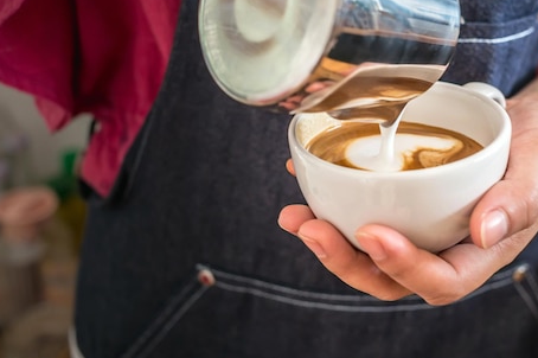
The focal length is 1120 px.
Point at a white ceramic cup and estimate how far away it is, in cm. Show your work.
Pixel: (414, 189)
Edges: (307, 200), (508, 141)
Apparent span = sqrt((508 - 307)**2 + (200 - 141)**2) = 209 px
True span ~ 10.0 cm
Depth = focal length * true span / apparent span = 1120 * 10.0 / 209 = 53.6 cm
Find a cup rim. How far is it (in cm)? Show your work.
Pixel: (428, 170)
Edges: (290, 148), (511, 129)
Apparent span = sqrt((511 - 290)**2 + (148 - 129)**2) = 222 px
True span ~ 10.6 cm
Depth = focal length * true span / apparent span = 1120 * 10.6 / 222 = 53.5 cm
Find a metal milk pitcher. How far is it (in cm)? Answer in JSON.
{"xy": [322, 13], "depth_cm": 45.2}
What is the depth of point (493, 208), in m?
0.530
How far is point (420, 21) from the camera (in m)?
0.495
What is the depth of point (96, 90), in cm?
74.9
